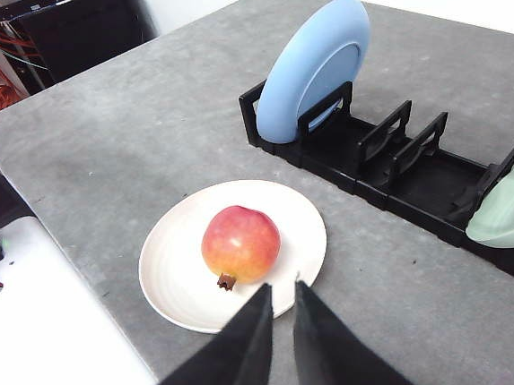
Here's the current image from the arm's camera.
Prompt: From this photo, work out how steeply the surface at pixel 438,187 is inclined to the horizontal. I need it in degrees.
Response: 0 deg.

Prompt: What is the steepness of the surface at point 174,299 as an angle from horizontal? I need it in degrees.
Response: 19 deg.

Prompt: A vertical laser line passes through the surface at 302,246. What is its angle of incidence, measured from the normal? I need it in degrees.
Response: 19 deg.

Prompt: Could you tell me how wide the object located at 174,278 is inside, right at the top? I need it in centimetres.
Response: 19 centimeters.

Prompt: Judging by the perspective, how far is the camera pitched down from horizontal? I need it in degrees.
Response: 43 deg.

